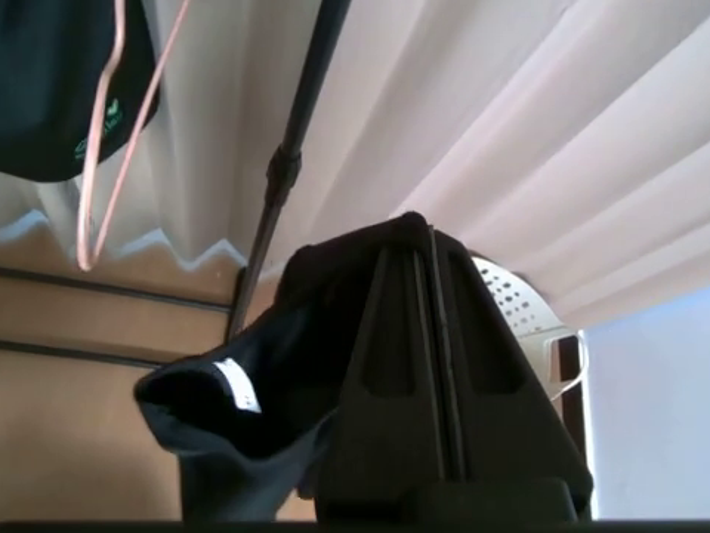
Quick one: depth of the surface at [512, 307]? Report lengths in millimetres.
I'd say 1253 millimetres.
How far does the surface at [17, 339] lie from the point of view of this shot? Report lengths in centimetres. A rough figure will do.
It's roughly 113 centimetres from the lens.
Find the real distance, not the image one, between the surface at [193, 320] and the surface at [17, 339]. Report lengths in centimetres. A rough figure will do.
~37 centimetres
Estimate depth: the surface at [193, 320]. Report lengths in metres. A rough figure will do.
It's roughly 1.26 metres from the lens.
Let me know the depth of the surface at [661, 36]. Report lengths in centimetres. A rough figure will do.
The camera is 54 centimetres from the surface at [661, 36].
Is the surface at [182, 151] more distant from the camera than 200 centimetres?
No
